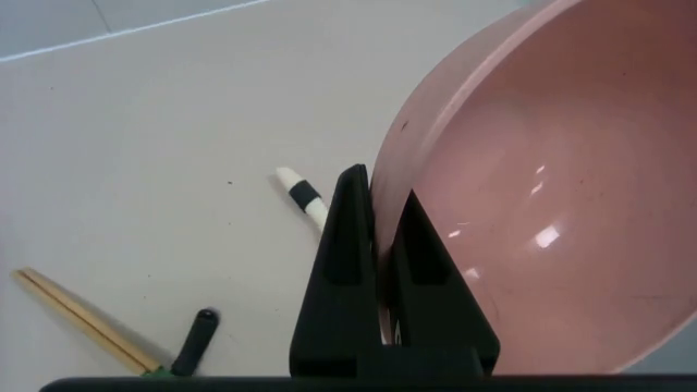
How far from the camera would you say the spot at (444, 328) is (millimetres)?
67mm
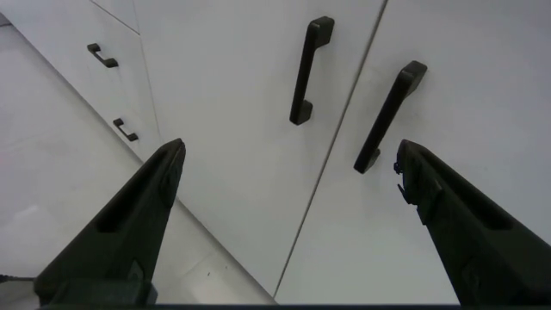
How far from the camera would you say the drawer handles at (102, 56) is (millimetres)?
669mm
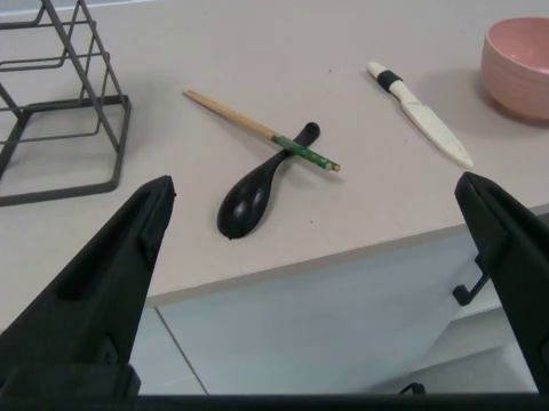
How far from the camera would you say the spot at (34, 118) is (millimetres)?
443mm
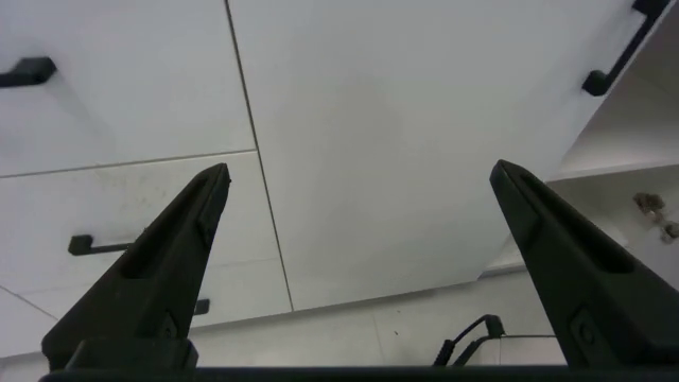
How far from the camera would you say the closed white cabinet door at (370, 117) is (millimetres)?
347mm
